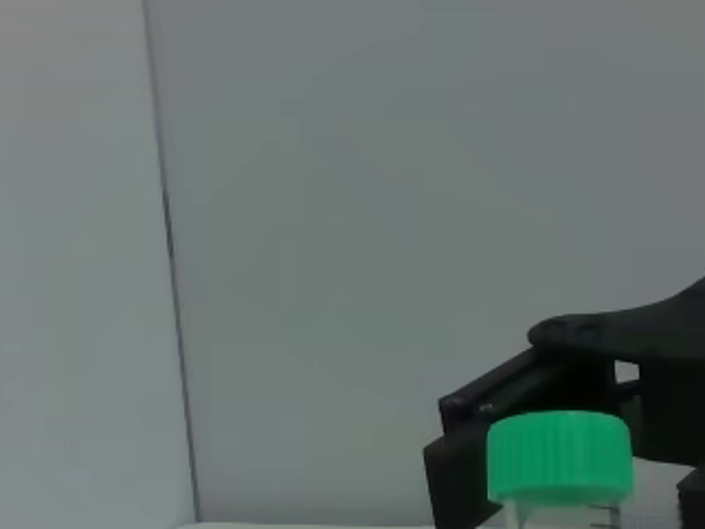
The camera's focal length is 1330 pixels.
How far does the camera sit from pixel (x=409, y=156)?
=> 84.6 cm
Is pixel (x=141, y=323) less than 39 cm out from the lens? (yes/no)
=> no
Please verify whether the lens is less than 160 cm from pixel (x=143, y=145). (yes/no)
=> yes
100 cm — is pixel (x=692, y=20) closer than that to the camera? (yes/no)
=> yes
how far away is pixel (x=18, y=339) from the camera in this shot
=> 68.7 cm
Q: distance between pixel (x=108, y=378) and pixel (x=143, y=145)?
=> 15.9 cm
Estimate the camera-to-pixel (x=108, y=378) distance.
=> 79.0 cm
